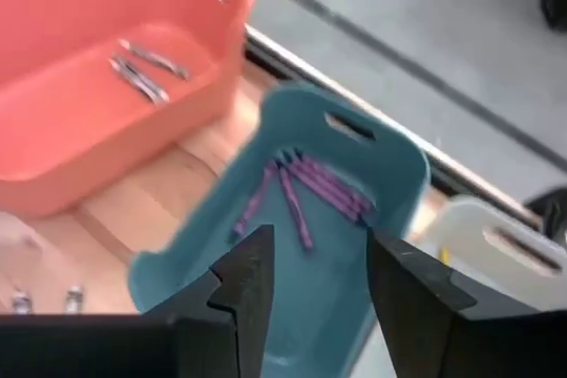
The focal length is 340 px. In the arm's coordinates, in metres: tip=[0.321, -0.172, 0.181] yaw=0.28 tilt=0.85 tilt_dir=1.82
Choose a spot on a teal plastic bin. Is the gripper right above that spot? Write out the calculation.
Teal plastic bin: at (321, 323)
Going straight down, the gripper lands at: (299, 318)
Gap right in the picture ≈ 0.017 m
Gap up in the picture ≈ -0.004 m
Picture right, in the arm's axes = (cos(yaw), sin(yaw)) = (cos(0.28), sin(0.28)) = (0.961, 0.276)
Picture up, in the arm's axes = (-sin(yaw), cos(yaw)) = (-0.276, 0.961)
Move = gap right · picture right + gap up · picture up = 0.017 · (0.961, 0.276) + (-0.004) · (-0.276, 0.961) = (0.017, 0.001) m
Goal = tip + move = (0.321, -0.172) + (0.017, 0.001) = (0.338, -0.171) m
Distance to move = √(0.017² + 0.001²) = 0.017 m
Lined up (within 0.02 m)? 0.017 < 0.02, so yes
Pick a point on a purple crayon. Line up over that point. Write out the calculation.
Purple crayon: at (270, 169)
Going straight down, the gripper lands at: (299, 318)
Gap right in the picture ≈ -0.029 m
Gap up in the picture ≈ 0.130 m
Picture right, in the arm's axes = (cos(yaw), sin(yaw)) = (cos(0.28), sin(0.28)) = (0.961, 0.276)
Picture up, in the arm's axes = (-sin(yaw), cos(yaw)) = (-0.276, 0.961)
Move = gap right · picture right + gap up · picture up = -0.029 · (0.961, 0.276) + 0.130 · (-0.276, 0.961) = (-0.064, 0.117) m
Goal = tip + move = (0.321, -0.172) + (-0.064, 0.117) = (0.257, -0.055) m
Distance to move = √((-0.064)² + 0.117²) = 0.133 m
Already lined up (within 0.02 m)? 0.133 ≥ 0.02, so no
